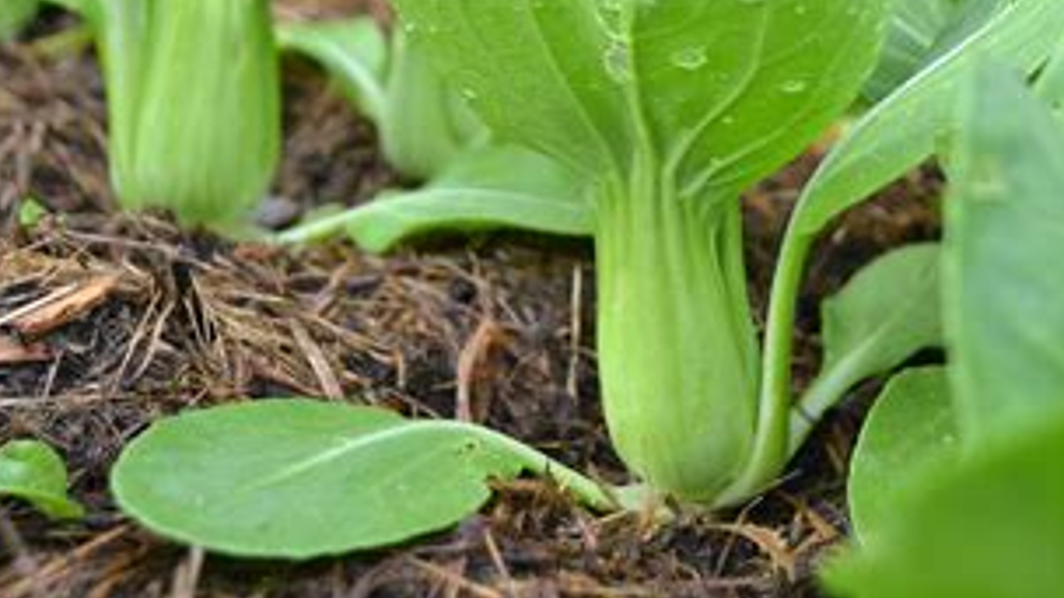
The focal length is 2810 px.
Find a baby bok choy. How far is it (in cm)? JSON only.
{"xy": [684, 71], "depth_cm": 49.6}
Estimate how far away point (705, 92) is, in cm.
50.1
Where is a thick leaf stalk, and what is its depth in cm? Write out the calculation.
Location: (673, 337)
Endpoints: (652, 173), (698, 501)
Size in pixels = sqrt((698 - 652)^2 + (501 - 173)^2) = 331 px
True size ≈ 6.3 cm
Depth = focal length * true size / size in pixels = 2810 * 6.3 / 331 = 53.5 cm
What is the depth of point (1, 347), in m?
0.546
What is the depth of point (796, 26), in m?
0.486
